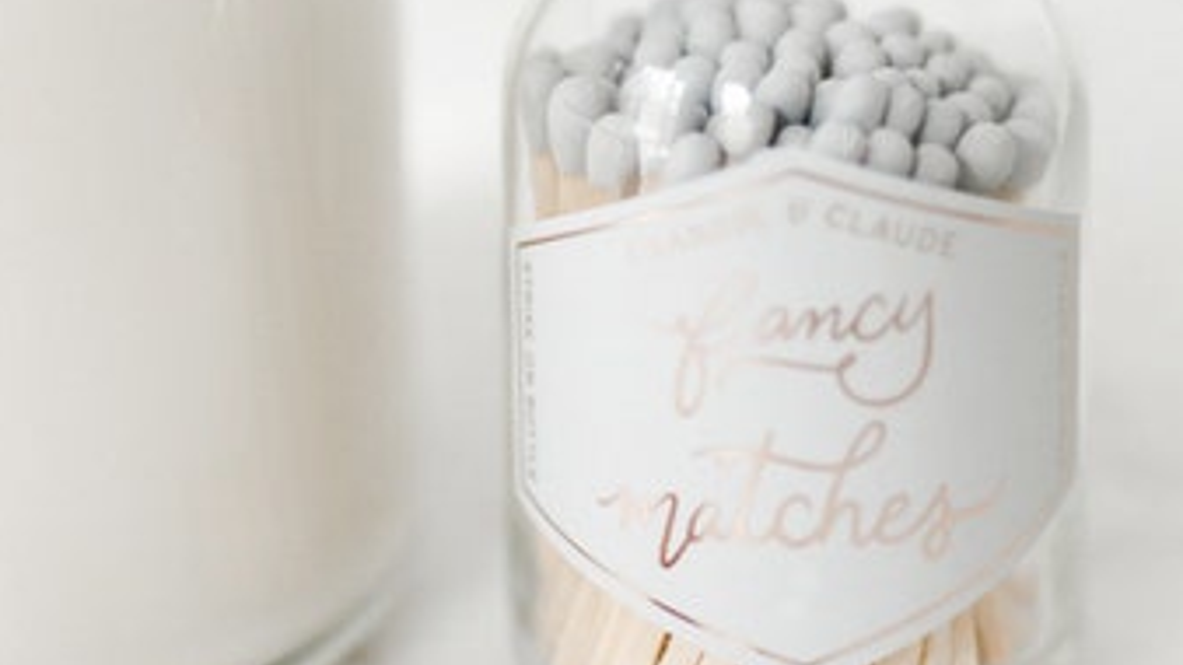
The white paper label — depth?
It's about 41.8 cm away.
